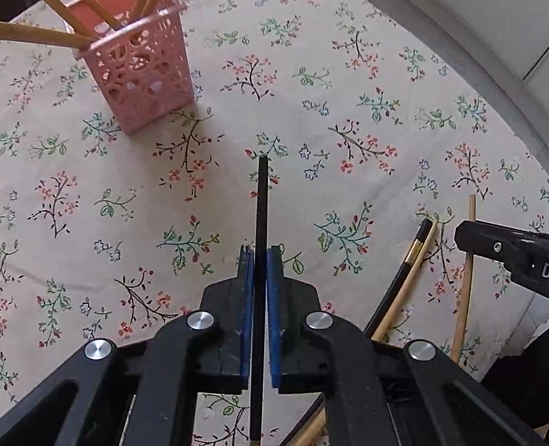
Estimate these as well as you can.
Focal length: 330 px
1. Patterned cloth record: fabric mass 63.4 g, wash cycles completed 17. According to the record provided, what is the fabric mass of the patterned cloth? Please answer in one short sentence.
The fabric mass of the patterned cloth is 63.4 g.
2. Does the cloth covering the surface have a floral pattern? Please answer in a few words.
Yes, it does.
3. Work out whether the surface at (x=440, y=193) or the surface at (x=509, y=242) is the more distant one.
surface at (x=440, y=193)
4. Is the floral tablecloth near (x=369, y=68) more remote from the camera than the pink lattice basket near (x=148, y=79)? Yes or no?
yes
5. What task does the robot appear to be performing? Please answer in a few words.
Picking up or sorting chopsticks
6. Which is farther from the spot the photo was taken from, the surface at (x=345, y=362) or the surface at (x=168, y=138)?
surface at (x=168, y=138)
7. Can you tell me which is farther away, the surface at (x=520, y=259) or the surface at (x=49, y=360)?
surface at (x=49, y=360)
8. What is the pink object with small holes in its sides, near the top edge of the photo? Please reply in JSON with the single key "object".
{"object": "basket"}
